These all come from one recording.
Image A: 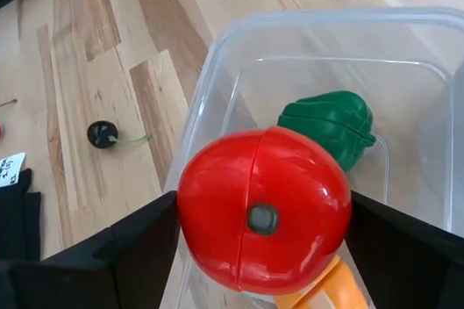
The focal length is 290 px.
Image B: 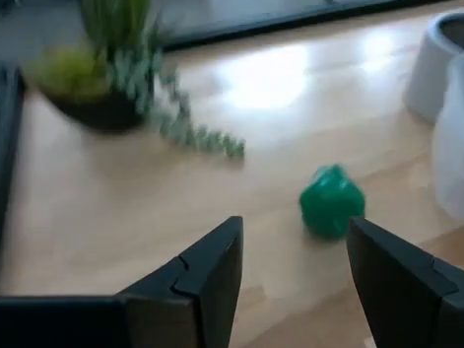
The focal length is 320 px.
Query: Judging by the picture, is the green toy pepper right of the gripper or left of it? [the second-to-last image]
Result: right
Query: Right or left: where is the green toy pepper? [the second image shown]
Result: right
